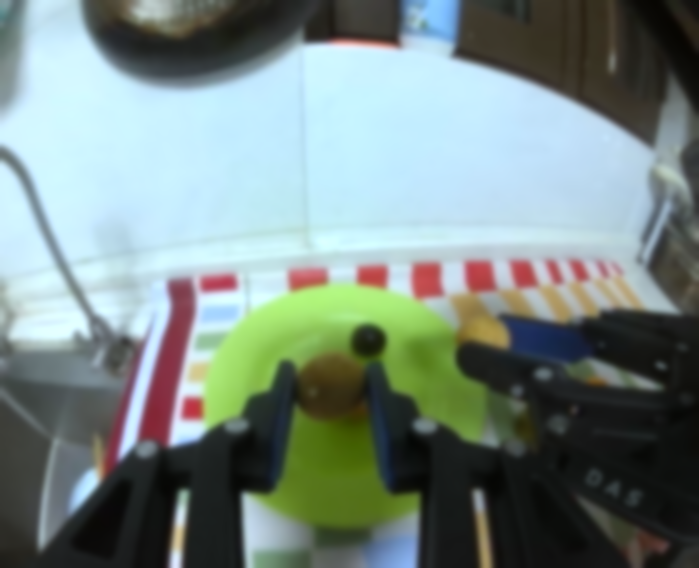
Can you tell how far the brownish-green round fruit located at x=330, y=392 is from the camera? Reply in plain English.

10.6 centimetres from the camera.

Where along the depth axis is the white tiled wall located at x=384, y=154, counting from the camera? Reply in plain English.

Looks like 27.1 centimetres.

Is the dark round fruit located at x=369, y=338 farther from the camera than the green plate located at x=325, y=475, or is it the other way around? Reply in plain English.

Looks like the dark round fruit.

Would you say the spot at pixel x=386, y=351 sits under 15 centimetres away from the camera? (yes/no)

No

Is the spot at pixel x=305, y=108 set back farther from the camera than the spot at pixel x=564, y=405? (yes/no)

Yes

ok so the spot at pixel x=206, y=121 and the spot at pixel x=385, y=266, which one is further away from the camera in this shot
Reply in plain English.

Farther: the spot at pixel x=385, y=266

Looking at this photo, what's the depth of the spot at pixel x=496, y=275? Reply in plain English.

It's 35.4 centimetres away.

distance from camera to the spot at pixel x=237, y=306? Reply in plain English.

About 30.1 centimetres from the camera.

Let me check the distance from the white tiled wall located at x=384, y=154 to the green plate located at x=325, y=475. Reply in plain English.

Just about 27.4 centimetres.

